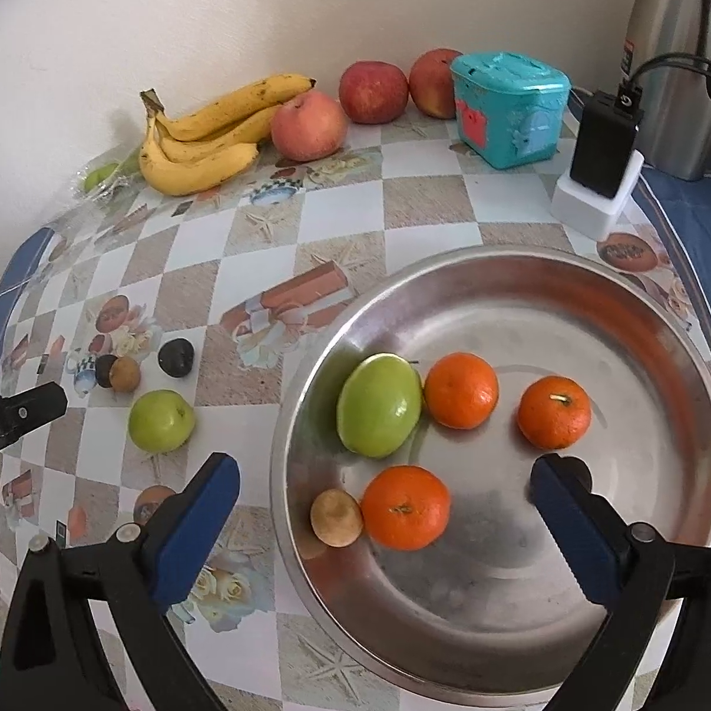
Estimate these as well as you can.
Numbering the items starting from the image's left edge, which gets number 1, the charger or the green fruit at (379, 407)?
Answer: the green fruit
Suppose the image is mirrored across its vertical midline. Is the charger then left or right of centre?
Answer: left
